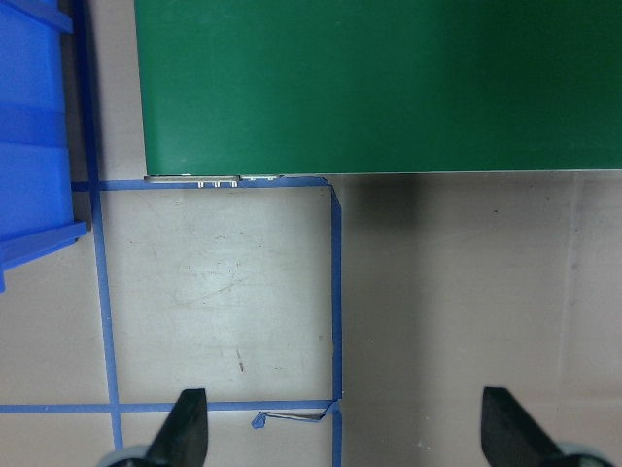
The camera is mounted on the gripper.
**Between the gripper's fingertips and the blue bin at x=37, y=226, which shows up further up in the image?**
the blue bin at x=37, y=226

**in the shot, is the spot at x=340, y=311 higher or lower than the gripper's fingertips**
higher

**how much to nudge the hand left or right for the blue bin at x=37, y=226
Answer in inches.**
left by 9.9

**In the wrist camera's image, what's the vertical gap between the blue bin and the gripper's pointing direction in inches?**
up by 1.5

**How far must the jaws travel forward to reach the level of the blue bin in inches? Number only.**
9.1

